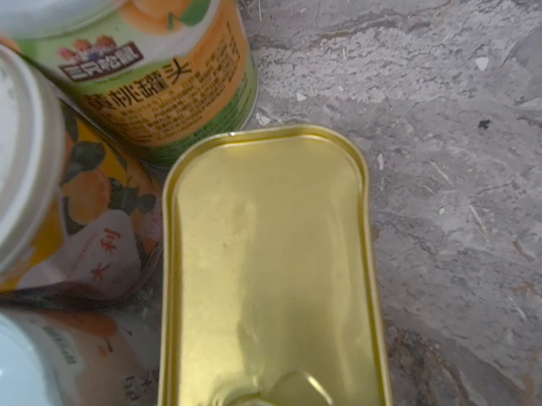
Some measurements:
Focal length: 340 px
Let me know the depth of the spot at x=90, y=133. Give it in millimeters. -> 101 millimeters
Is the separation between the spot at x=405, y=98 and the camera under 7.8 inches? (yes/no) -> yes
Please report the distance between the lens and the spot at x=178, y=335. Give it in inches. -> 3.2 inches
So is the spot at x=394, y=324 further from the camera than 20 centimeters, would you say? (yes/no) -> no
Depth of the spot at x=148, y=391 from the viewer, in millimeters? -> 104 millimeters
